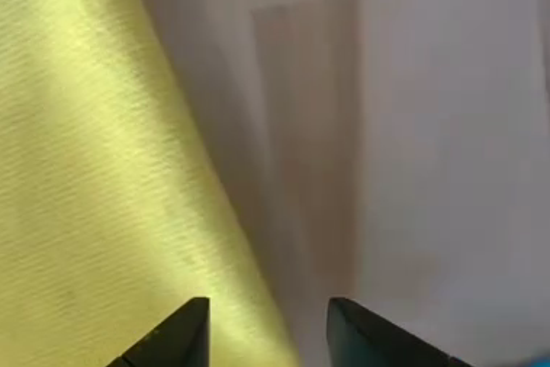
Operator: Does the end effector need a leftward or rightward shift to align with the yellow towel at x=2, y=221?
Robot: left
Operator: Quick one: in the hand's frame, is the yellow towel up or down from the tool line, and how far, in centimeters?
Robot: 1.2 centimetres up
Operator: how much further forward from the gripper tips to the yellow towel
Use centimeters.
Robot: 3.8 centimetres
